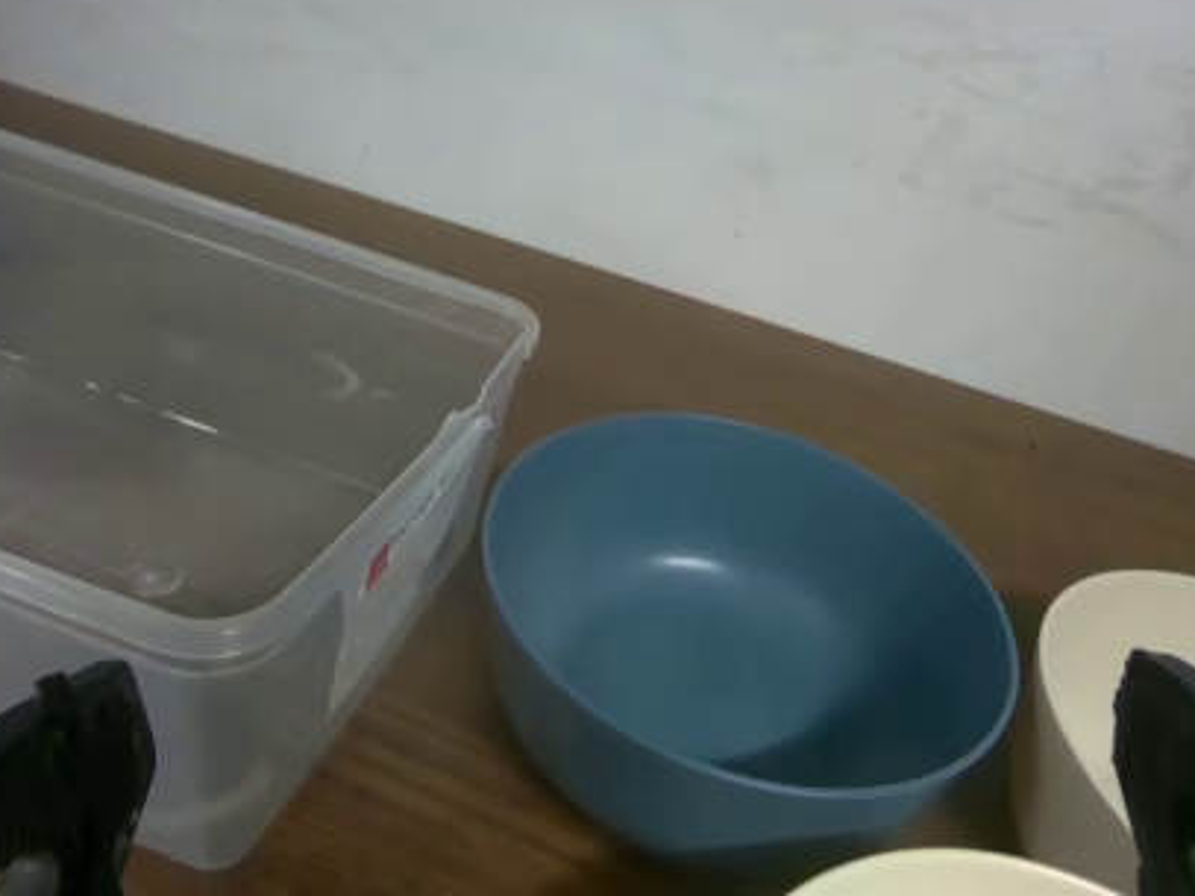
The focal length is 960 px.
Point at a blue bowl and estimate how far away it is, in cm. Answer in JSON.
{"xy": [756, 674], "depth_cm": 34.6}
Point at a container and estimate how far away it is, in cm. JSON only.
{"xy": [92, 427], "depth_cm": 38.8}
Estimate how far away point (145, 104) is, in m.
0.696
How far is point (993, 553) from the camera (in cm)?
45.9
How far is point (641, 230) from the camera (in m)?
0.639
